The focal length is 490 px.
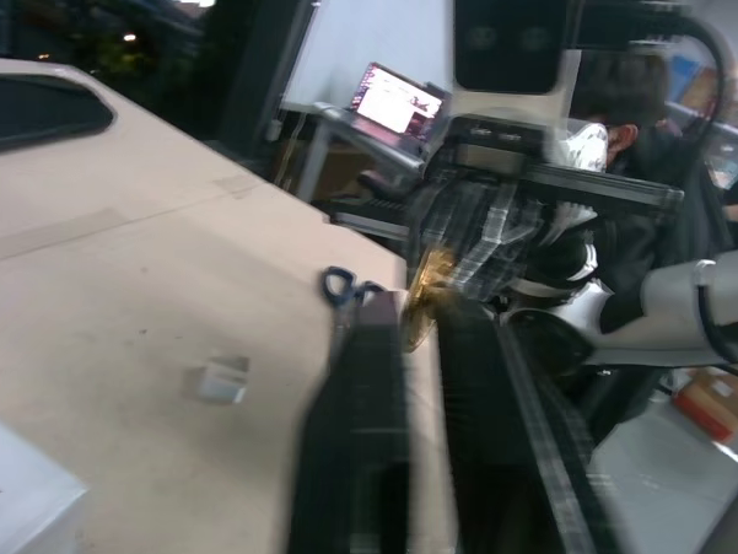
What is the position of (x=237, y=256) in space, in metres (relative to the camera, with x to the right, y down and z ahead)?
(-0.128, -0.021, 0.473)

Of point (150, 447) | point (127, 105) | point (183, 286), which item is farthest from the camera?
point (127, 105)

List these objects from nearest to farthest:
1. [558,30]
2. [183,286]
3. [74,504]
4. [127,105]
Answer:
[74,504]
[558,30]
[183,286]
[127,105]

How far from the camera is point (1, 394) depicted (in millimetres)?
245

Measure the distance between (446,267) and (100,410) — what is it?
0.232m

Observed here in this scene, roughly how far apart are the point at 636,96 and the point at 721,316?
2.809 feet

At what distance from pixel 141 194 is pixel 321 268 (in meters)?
0.197

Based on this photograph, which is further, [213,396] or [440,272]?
[213,396]

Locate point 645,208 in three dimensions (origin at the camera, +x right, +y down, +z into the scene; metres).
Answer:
(0.081, -0.020, 0.142)

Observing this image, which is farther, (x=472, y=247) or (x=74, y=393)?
(x=74, y=393)

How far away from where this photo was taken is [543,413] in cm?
6.4

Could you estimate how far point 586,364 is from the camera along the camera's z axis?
1.107 feet

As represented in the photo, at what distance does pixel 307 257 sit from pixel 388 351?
470 millimetres

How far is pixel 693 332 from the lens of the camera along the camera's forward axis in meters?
0.288

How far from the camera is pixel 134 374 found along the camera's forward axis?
29.7 centimetres

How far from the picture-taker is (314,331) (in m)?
0.425

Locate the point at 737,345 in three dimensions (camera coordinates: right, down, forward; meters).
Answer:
(0.208, 0.039, 0.271)

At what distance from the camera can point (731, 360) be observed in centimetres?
27.3

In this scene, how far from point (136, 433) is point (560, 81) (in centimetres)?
26.4

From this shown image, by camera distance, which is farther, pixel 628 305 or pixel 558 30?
pixel 628 305

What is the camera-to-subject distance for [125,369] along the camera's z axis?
0.297 meters

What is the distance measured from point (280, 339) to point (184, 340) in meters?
0.078

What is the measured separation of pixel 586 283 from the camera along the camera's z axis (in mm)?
314
